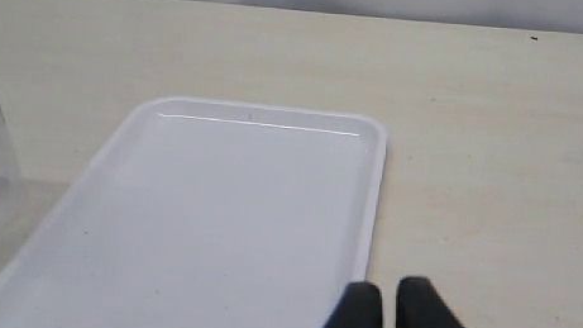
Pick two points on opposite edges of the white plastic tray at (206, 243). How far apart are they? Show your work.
Physical size ≈ 20.7 cm
Edge pixels: (36, 232), (364, 274)
Size in the image = sqrt((364 - 36)^2 + (274 - 232)^2) = 331 px
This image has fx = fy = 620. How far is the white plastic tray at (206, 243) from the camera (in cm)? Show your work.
Depth = focal length * physical size / size in the image = 620 * 20.7 / 331 = 38.8 cm
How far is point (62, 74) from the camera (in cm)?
56.8
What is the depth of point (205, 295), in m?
0.37
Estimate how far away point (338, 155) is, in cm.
48.4
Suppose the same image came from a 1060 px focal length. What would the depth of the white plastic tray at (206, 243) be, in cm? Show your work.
Depth = focal length * physical size / size in the image = 1060 * 20.7 / 331 = 66.3 cm
